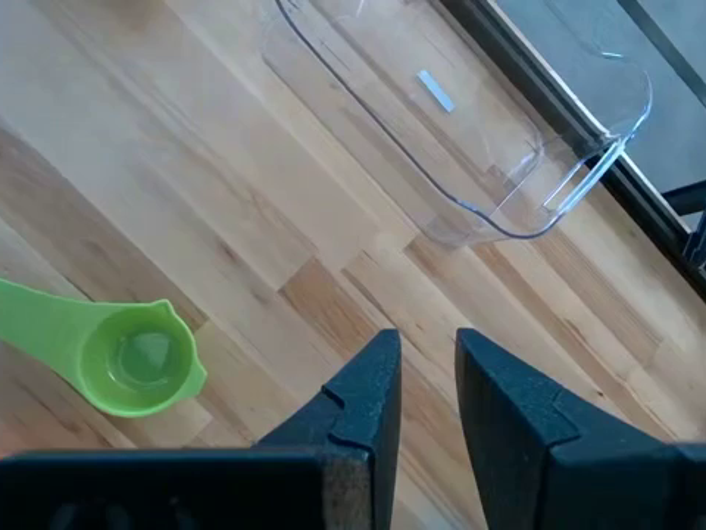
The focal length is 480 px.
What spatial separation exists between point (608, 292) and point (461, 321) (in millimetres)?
147

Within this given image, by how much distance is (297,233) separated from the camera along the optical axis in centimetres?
35.7

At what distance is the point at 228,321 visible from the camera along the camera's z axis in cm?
33.9

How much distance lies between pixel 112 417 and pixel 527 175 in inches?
14.31

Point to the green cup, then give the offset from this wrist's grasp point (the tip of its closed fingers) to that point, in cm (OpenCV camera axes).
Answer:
[131,354], offset (-16.2, 3.9, 21.2)

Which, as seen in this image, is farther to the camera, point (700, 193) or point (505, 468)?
point (700, 193)

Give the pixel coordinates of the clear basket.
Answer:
(497, 134)

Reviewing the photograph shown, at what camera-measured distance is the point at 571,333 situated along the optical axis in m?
0.396

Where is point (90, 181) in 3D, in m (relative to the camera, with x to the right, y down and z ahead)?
(-0.175, -0.056, 0.331)

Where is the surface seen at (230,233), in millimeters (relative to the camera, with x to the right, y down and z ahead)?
(-86, -23, 347)

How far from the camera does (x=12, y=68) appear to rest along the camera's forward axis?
1.085ft

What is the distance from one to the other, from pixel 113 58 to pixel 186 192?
0.107m

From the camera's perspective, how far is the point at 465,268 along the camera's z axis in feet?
1.255

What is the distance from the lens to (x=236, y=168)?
0.353 metres

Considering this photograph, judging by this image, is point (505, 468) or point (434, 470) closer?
point (505, 468)

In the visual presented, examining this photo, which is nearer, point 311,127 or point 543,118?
point 311,127

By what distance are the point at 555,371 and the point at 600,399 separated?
0.051 metres

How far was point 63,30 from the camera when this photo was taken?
0.341 meters

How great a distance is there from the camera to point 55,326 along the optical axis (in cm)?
28.7
